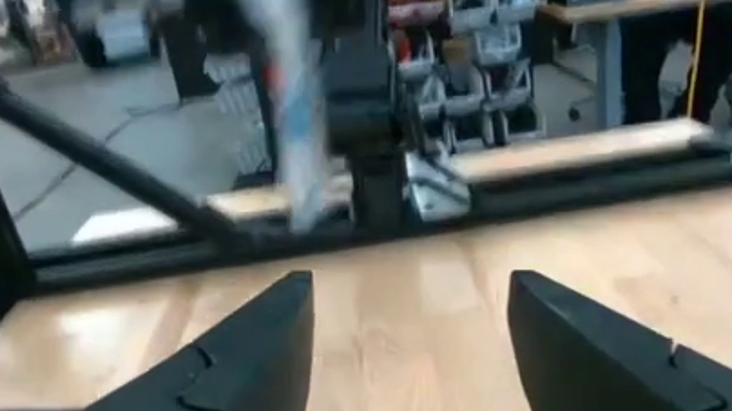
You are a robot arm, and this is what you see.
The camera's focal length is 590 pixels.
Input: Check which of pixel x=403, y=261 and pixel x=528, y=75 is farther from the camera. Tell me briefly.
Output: It's pixel x=528, y=75.
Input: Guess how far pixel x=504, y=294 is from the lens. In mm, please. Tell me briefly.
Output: Maybe 449 millimetres.
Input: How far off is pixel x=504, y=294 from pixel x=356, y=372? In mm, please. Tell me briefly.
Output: I'd say 132 millimetres.
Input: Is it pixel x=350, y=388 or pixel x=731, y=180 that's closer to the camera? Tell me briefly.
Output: Closer: pixel x=350, y=388
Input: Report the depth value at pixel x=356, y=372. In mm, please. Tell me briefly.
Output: I'd estimate 393 millimetres.
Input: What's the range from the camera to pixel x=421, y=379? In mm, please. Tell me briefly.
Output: I'd estimate 379 millimetres.
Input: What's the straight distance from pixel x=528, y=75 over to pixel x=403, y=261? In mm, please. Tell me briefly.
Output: The distance is about 1767 millimetres.
